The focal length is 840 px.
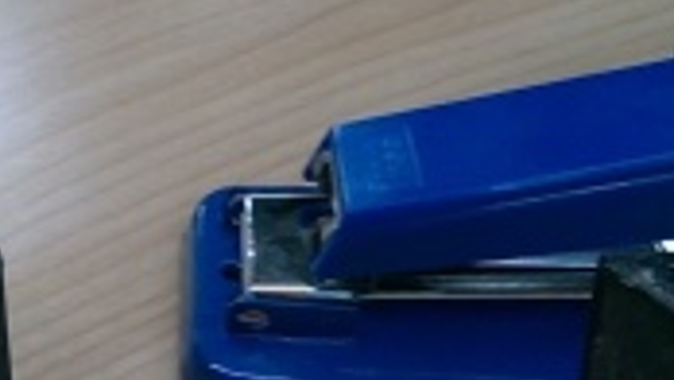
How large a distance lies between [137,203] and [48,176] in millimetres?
21

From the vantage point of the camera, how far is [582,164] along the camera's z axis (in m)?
0.129

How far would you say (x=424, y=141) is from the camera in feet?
0.451

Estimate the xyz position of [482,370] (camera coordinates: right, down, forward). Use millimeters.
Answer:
(24, 30, 141)

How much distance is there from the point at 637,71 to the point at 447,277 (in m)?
0.043

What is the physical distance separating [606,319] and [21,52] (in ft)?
0.532

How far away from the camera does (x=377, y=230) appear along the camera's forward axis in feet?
0.425

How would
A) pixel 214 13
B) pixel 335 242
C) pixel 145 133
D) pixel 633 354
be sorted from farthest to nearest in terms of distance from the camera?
pixel 214 13 > pixel 145 133 > pixel 335 242 > pixel 633 354

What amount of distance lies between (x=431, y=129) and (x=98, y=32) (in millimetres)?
114

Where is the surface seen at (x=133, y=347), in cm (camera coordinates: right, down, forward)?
(-3.7, 2.8, 14.6)

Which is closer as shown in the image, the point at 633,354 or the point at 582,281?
the point at 633,354

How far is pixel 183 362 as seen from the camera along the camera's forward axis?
0.453ft

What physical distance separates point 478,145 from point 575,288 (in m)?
0.029

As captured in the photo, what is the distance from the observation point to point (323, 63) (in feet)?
0.729

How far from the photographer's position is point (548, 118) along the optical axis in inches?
5.41

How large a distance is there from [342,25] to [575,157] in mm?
119

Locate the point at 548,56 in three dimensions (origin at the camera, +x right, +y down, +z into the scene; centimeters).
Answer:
(5.5, -3.5, 24.1)

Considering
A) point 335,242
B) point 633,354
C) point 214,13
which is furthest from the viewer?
point 214,13

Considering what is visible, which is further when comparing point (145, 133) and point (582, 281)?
point (145, 133)

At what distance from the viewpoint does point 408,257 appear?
0.435ft

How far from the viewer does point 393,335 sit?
14.3 cm

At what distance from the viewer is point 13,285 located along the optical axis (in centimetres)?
15.2

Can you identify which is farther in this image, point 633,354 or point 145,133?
point 145,133
